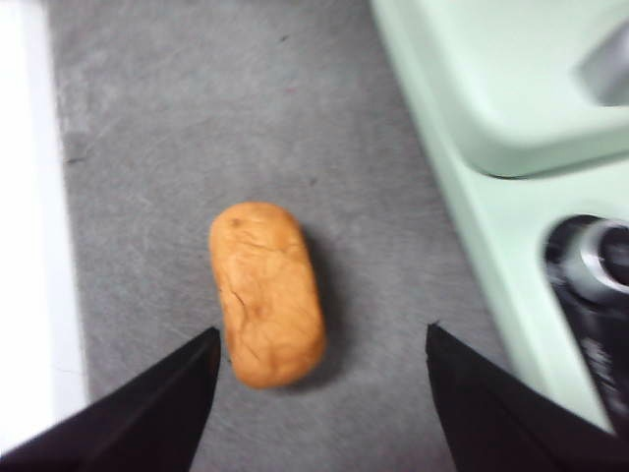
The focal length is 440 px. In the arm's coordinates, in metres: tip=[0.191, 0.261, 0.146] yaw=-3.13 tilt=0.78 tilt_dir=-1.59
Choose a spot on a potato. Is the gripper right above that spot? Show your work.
Potato: at (260, 263)
Spot straight below the gripper: (315, 381)
Error right in the image: about -0.027 m
Error up in the image: about 0.047 m
Image right, in the arm's axes = (cos(yaw), sin(yaw)) = (cos(-3.13), sin(-3.13)) = (-1.000, -0.012)
Image up, in the arm's axes = (-sin(yaw), cos(yaw)) = (0.012, -1.000)
Move = error right * image right + error up * image up = -0.027 * (-1.000, -0.012) + 0.047 * (0.012, -1.000) = (0.028, -0.047) m
New position = tip + move = (0.191, 0.261) + (0.028, -0.047) = (0.219, 0.214) m
Length of the move = sqrt(0.028^2 + (-0.047)^2) = 0.055 m
Lined up (within 0.02 m)? 0.055 >= 0.02, so no
